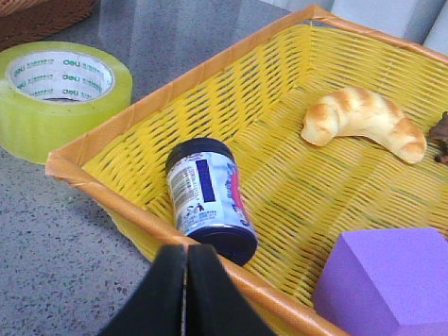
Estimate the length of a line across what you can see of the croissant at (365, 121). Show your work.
True size ~ 10.6 cm
Endpoints: (307, 110), (423, 132)
Size in the image = sqrt((423 - 307)**2 + (132 - 110)**2) = 118 px
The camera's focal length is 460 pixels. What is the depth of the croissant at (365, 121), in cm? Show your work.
Distance from the camera = focal length * true size / size in the image = 460 * 10.6 / 118 = 41.3 cm
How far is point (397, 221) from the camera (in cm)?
36.2
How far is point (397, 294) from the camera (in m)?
0.23
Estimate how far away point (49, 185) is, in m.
0.34
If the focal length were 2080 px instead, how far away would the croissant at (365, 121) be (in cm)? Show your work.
Distance from the camera = focal length * true size / size in the image = 2080 * 10.6 / 118 = 186.8 cm
